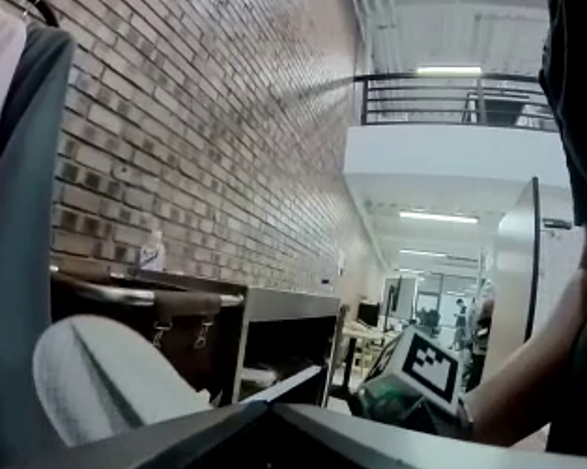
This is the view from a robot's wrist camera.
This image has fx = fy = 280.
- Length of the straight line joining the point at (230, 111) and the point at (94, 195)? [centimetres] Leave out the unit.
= 77.9
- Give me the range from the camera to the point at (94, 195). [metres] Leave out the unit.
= 0.676
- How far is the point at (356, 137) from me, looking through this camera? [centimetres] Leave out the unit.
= 328.6
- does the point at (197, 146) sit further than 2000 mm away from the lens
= no
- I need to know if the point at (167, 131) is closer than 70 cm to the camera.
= no
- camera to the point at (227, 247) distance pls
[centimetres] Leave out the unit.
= 128.6
